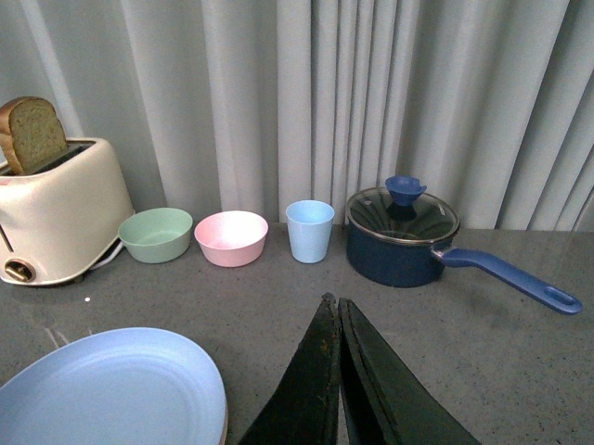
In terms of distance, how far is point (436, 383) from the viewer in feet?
1.341

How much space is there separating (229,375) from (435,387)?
23.0 cm

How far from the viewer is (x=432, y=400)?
0.212ft

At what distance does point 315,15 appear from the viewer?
508 millimetres

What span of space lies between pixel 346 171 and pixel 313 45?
205 millimetres

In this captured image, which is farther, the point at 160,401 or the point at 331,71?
the point at 331,71

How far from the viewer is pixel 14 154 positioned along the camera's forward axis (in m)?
0.500

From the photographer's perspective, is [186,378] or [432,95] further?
[432,95]

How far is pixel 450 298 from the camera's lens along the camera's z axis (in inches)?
20.82

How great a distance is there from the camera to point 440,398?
0.393 metres

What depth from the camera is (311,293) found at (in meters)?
0.538

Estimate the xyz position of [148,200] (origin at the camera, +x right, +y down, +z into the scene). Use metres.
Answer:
(-0.294, -0.052, 0.731)

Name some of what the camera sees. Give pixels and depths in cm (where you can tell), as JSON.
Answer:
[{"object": "blue lidded saucepan", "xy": [402, 237]}, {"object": "light blue plate", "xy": [102, 390], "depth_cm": 37.7}]

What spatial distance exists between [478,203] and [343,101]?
0.318 m

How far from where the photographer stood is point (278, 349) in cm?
44.8

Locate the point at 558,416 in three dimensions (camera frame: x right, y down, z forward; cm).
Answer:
(26.8, 19.5, 37.6)

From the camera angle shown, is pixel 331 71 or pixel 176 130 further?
pixel 176 130

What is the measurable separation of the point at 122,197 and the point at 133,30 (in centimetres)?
27.0
